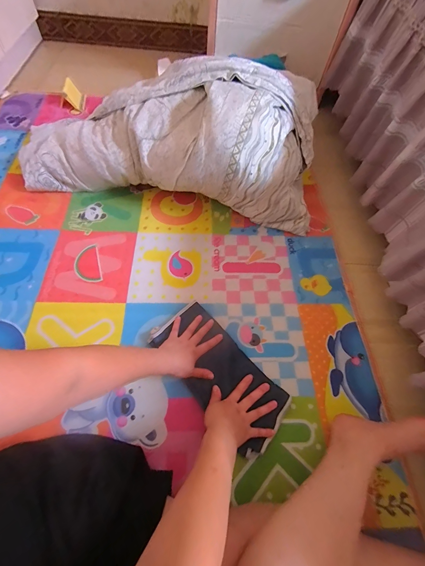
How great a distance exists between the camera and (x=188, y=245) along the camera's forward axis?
749 mm

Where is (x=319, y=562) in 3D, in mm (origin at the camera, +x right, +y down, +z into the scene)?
(131, 343, 329)

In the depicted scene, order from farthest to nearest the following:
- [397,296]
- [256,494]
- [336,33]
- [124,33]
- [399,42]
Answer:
1. [124,33]
2. [336,33]
3. [399,42]
4. [397,296]
5. [256,494]

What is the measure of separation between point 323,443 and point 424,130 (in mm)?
705

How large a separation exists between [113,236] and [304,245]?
544 mm

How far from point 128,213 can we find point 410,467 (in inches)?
36.23

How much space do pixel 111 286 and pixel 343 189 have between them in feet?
2.560

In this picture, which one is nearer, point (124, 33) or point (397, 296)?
point (397, 296)

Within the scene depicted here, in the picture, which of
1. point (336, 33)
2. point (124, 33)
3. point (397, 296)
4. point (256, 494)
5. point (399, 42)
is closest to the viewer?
point (256, 494)

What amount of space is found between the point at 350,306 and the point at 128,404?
57.9cm

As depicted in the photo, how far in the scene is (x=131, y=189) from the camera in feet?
2.720

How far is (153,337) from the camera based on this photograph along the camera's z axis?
59.6cm

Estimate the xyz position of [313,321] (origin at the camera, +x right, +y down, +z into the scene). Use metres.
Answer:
(0.253, 0.097, 0.672)

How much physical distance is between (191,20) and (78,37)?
556 millimetres

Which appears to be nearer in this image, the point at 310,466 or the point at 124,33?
the point at 310,466

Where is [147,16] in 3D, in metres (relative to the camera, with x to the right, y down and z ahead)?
(-0.320, -1.314, 1.323)

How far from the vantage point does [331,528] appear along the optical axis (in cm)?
36.2

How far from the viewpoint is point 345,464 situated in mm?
442

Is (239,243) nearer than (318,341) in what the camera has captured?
No

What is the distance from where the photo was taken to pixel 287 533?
360 millimetres

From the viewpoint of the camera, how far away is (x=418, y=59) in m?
0.654

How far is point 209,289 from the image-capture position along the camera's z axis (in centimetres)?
69.1

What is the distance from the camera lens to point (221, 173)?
0.634 m
